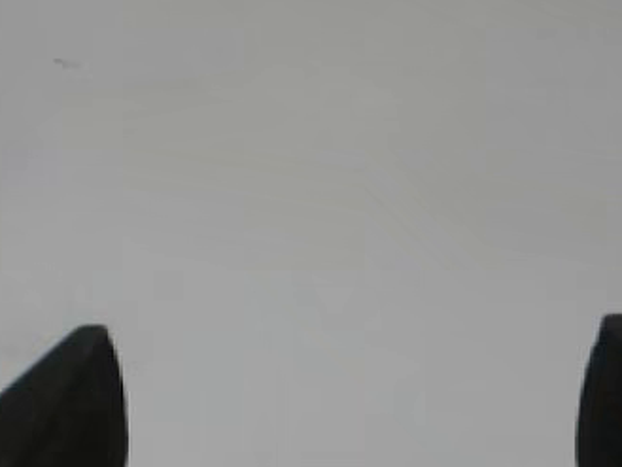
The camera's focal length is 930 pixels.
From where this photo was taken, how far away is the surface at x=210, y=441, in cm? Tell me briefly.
In this image, the depth of the surface at x=210, y=441 is roughly 34.8 centimeters.

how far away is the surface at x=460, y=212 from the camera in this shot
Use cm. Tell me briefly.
The range from the camera to the surface at x=460, y=212 is 40.7 centimeters.

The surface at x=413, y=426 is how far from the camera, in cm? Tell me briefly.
From the lens, the surface at x=413, y=426 is about 35.2 centimeters away.

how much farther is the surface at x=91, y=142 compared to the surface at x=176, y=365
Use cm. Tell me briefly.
The surface at x=91, y=142 sits deeper in the scene than the surface at x=176, y=365, by 6.0 centimeters.

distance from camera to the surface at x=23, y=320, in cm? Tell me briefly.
The estimated depth of the surface at x=23, y=320 from the camera is 37.5 centimeters.

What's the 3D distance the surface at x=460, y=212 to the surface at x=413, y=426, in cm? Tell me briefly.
The straight-line distance between the surface at x=460, y=212 and the surface at x=413, y=426 is 10.2 centimeters.

